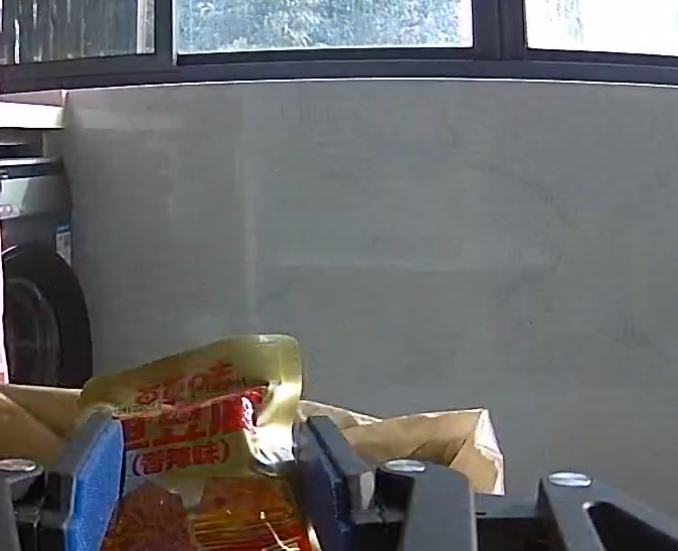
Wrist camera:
Looking through the camera, the point at (261, 87) is about 1.46 metres away.
Along the camera's viewing axis, the point at (435, 137) is 1.42 metres out.
Seen from the camera, the point at (553, 396) lies at a depth of 1.47 metres.
The straight-line distance between the point at (115, 118) and the point at (553, 396) is 1.08 metres.
From the look of it, the point at (91, 114) is 1.52 metres from the camera.
Taking depth into account, the point at (465, 243) and the point at (91, 114) are 0.83 metres apart.
